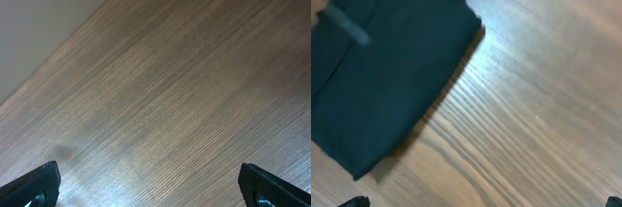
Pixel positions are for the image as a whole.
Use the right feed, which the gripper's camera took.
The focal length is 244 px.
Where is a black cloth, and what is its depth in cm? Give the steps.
Location: (376, 74)
Opposite edges: (318, 12), (431, 104)
Apparent size = √((431 - 318)² + (104 - 12)²) = 146 px
Real size ≈ 17.0 cm
Distance = focal length · real size / apparent size = 244 · 17.0 / 146 = 28.4 cm
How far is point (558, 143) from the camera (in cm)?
28.4
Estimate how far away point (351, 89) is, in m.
0.269
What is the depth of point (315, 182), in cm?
32.3
